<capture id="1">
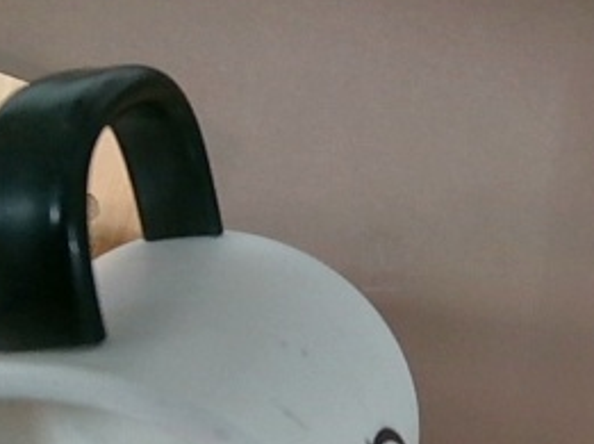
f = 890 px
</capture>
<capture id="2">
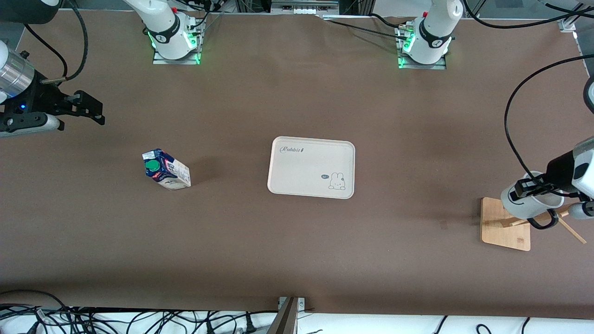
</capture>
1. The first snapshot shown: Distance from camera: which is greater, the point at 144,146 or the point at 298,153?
The more distant is the point at 298,153.
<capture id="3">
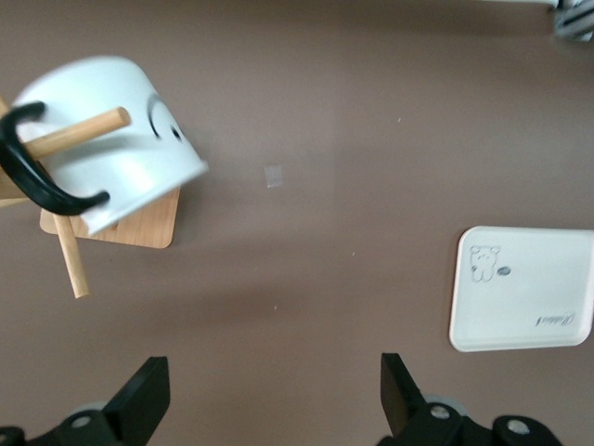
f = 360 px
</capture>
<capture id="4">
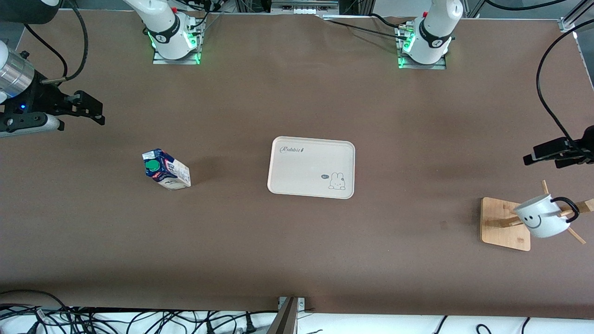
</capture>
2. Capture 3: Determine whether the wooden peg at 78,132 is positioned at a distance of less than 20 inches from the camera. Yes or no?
yes
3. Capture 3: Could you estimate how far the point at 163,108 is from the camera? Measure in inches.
I'd estimate 9.7 inches.
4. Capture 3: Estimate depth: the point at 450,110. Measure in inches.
It's 22.8 inches away.
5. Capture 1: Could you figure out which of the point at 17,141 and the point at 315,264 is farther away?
The point at 315,264, I'd say.
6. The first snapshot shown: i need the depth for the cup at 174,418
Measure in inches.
Looks like 4.4 inches.
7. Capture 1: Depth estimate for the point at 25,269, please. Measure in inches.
The camera is 4.8 inches from the point at 25,269.
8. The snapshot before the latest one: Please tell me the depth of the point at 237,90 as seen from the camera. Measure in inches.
19.8 inches.
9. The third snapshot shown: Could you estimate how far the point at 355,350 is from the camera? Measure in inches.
Somewhere near 22.9 inches.
